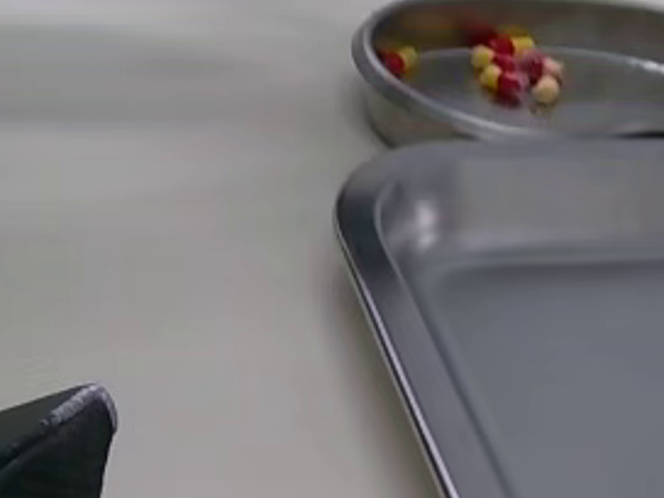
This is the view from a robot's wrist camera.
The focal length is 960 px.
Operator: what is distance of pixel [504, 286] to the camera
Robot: 25.9 centimetres
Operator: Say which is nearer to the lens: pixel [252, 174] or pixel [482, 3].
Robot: pixel [252, 174]
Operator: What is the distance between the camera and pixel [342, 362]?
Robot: 22.6 centimetres
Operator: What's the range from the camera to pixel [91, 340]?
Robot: 22.4 centimetres
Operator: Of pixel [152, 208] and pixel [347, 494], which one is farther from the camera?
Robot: pixel [152, 208]
